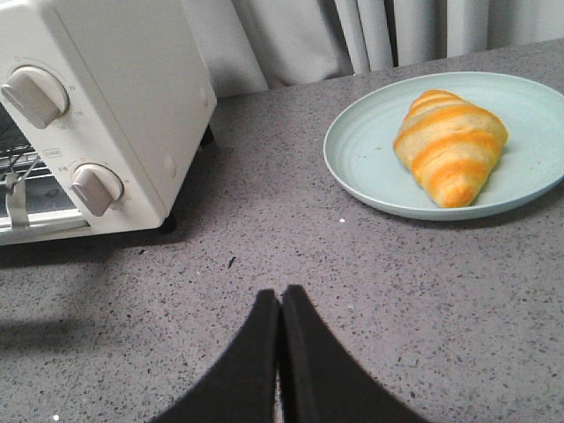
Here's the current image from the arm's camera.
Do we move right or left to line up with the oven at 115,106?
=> left
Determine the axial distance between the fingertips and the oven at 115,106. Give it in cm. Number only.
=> 21.0
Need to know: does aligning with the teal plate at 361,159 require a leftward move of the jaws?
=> No.
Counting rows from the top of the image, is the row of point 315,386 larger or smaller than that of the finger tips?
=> Larger.
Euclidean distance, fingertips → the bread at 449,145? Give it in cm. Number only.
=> 24.2
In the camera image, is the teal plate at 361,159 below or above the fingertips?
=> Above.
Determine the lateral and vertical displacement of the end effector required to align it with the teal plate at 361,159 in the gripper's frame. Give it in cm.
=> right: 7.3, down: 3.1
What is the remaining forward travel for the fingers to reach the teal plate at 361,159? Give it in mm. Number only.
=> 284
